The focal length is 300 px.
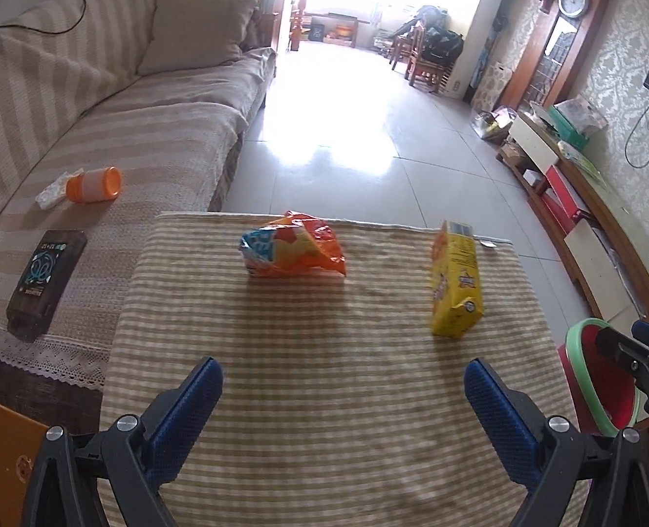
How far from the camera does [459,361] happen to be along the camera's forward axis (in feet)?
0.95

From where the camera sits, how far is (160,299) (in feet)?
0.94

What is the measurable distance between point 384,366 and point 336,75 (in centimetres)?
267.2

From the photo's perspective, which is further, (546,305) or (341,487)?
(546,305)

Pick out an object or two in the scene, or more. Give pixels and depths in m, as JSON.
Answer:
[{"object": "orange snack bag", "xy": [295, 252], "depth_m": 0.287}]

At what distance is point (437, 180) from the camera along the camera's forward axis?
137.0cm

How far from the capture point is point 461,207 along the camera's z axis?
126.6 centimetres

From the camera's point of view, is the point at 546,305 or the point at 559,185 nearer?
the point at 546,305

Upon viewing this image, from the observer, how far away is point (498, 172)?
5.280ft

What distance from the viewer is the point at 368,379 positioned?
0.878 ft

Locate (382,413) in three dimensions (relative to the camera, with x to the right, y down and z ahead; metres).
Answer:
(0.052, 0.137, 0.248)

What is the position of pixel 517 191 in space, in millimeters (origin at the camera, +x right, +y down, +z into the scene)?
(1154, -452, 1511)

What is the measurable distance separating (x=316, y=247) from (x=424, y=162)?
4.549 feet

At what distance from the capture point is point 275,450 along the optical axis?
0.703 feet

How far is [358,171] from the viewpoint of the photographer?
4.244 ft

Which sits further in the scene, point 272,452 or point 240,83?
point 240,83

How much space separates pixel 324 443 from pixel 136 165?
0.61 metres

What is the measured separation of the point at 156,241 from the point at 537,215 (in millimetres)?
1764
